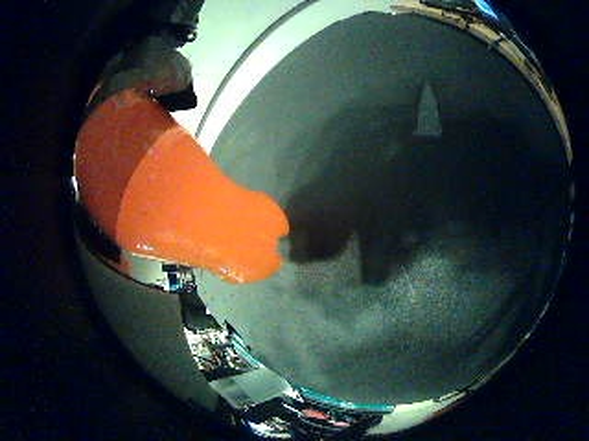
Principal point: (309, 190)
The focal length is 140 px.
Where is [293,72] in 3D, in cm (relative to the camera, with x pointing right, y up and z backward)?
(-6.7, 28.9, -29.5)

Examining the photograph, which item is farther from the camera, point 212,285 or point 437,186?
point 212,285

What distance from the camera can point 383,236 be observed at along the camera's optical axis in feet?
0.29

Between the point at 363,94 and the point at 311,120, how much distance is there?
72 mm

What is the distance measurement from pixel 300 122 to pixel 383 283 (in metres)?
0.20

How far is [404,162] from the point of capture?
0.09 metres

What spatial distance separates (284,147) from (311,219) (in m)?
0.12

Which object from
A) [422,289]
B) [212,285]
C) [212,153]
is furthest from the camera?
[212,153]

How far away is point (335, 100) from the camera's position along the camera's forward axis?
159mm

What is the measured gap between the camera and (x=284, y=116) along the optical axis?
0.23m

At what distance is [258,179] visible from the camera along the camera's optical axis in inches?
8.18

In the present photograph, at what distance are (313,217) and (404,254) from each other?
0.08m

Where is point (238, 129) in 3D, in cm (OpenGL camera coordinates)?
(-27.0, 18.2, -40.3)

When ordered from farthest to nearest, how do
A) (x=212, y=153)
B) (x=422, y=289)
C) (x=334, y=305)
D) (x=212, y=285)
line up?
(x=212, y=153), (x=212, y=285), (x=334, y=305), (x=422, y=289)

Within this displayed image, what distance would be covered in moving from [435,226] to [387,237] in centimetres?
3.3

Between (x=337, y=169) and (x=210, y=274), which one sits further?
(x=210, y=274)

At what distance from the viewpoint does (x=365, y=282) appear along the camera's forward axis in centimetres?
8.3

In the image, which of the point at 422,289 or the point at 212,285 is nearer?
the point at 422,289

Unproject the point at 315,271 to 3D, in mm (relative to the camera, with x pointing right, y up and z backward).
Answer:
(-3, -75, -108)

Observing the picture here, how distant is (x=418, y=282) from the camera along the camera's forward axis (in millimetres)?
64

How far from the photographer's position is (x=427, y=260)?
0.216 ft

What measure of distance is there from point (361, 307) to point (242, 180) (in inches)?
10.37

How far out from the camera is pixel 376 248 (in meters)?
0.09
